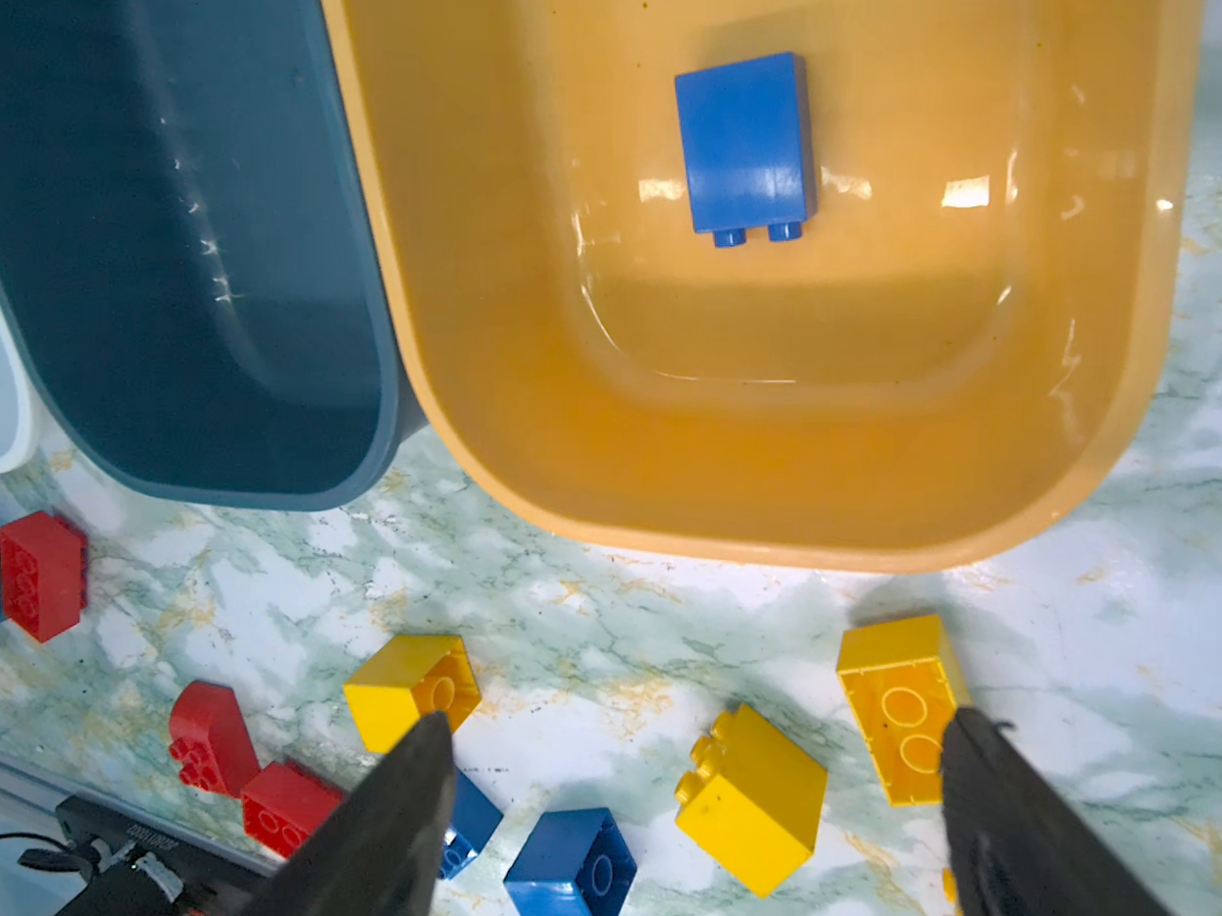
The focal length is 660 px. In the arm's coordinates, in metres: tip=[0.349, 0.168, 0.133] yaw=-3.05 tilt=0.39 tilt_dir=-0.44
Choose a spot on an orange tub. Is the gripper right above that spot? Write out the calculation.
Orange tub: pixel (868, 394)
Spot straight below the gripper: (767, 547)
Error right in the picture: about 0.016 m
Error up in the picture: about 0.017 m
Picture right, in the arm's axes = (cos(yaw), sin(yaw)) = (cos(-3.05), sin(-3.05)) = (-0.996, -0.091)
Picture up, in the arm's axes = (-sin(yaw), cos(yaw)) = (0.091, -0.996)
Move = error right * picture right + error up * picture up = 0.016 * (-0.996, -0.091) + 0.017 * (0.091, -0.996) = (-0.014, -0.018) m
New position = tip + move = (0.349, 0.168) + (-0.014, -0.018) = (0.335, 0.150) m
Distance to move = sqrt((-0.014)^2 + (-0.018)^2) = 0.023 m
Lined up (within 0.02 m)? 0.023 >= 0.02, so no
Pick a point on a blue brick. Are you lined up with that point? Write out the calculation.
Blue brick: pixel (743, 104)
Spot straight below the gripper: (767, 547)
Error right in the picture: about -0.019 m
Error up in the picture: about 0.090 m
Picture right, in the arm's axes = (cos(yaw), sin(yaw)) = (cos(-3.05), sin(-3.05)) = (-0.996, -0.091)
Picture up, in the arm's axes = (-sin(yaw), cos(yaw)) = (0.091, -0.996)
Move = error right * picture right + error up * picture up = -0.019 * (-0.996, -0.091) + 0.090 * (0.091, -0.996) = (0.027, -0.088) m
New position = tip + move = (0.349, 0.168) + (0.027, -0.088) = (0.376, 0.080) m
Distance to move = sqrt(0.027^2 + (-0.088)^2) = 0.092 m
Lined up (within 0.02 m)? 0.092 >= 0.02, so no
